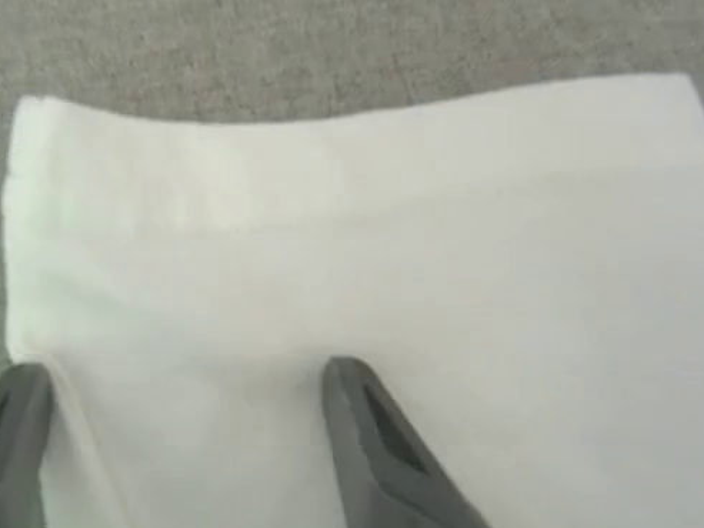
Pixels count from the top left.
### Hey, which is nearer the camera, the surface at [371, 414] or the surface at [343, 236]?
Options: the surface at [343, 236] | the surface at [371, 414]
the surface at [371, 414]

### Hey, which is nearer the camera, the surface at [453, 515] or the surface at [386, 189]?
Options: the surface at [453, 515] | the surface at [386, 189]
the surface at [453, 515]

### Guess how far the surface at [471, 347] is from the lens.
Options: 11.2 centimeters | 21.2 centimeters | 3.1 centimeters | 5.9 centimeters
11.2 centimeters

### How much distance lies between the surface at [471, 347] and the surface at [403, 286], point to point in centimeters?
1.4 centimeters

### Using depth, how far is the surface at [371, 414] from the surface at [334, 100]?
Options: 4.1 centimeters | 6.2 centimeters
6.2 centimeters

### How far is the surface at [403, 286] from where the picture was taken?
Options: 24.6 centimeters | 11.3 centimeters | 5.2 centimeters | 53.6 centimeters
11.3 centimeters

